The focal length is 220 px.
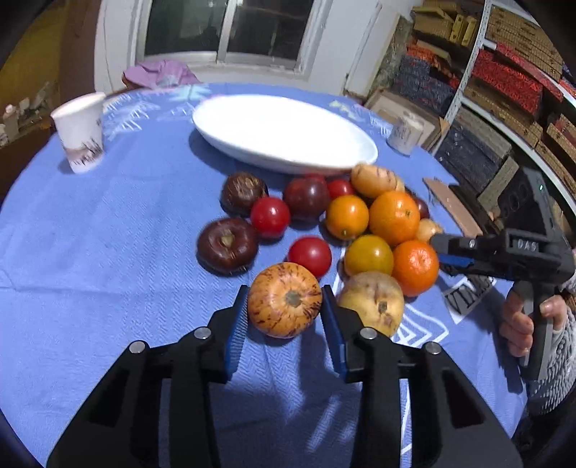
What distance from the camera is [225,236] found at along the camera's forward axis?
0.14 m

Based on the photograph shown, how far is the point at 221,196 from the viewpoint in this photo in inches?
7.04

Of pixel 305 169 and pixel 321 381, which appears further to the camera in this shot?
pixel 305 169

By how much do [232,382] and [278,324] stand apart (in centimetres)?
4.4

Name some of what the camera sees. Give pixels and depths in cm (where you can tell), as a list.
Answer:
- blue woven tablecloth [90, 252]
- white oval ceramic dish [284, 133]: 30.2 cm
- pale yellow fruit [371, 304]: 11.0 cm

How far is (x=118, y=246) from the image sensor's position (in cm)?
13.2

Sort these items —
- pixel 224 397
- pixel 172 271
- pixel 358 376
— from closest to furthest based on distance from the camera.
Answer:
pixel 358 376 < pixel 224 397 < pixel 172 271

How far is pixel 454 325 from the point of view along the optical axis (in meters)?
0.14

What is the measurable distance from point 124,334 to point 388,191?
227 mm

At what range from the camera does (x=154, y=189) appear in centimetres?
17.9

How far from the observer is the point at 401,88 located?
1216 mm

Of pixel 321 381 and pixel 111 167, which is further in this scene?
pixel 111 167

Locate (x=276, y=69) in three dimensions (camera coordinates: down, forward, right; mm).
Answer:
(-1097, 1148, -52)

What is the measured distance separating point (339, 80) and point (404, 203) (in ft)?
5.20

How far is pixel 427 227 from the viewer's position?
6.82 inches

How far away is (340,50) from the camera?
1.07 meters

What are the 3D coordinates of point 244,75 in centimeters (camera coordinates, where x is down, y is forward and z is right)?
(-100.9, 109.7, -25.2)

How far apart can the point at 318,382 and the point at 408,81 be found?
183.3 cm
